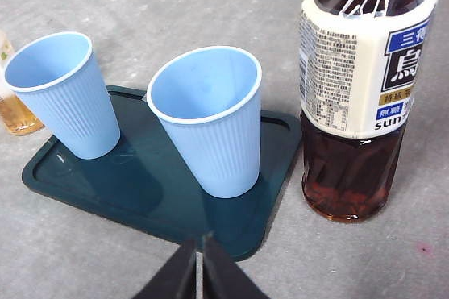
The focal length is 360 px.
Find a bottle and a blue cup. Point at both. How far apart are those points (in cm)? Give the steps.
Bottle: pixel (365, 19), depth ≈ 16.0 cm
Blue cup: pixel (64, 102), depth ≈ 31.5 cm
Difference in the image plane ≈ 18.8 cm
Depth difference = 31.5 - 16.0 = 15.5 cm
Distance = √(difference in the image plane² + depth difference²) = √(18.8² + 15.5²) = 24.4 cm
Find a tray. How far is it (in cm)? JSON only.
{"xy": [139, 186], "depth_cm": 34.7}
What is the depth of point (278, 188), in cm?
30.7
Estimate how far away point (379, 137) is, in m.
0.210
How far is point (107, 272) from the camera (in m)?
0.302
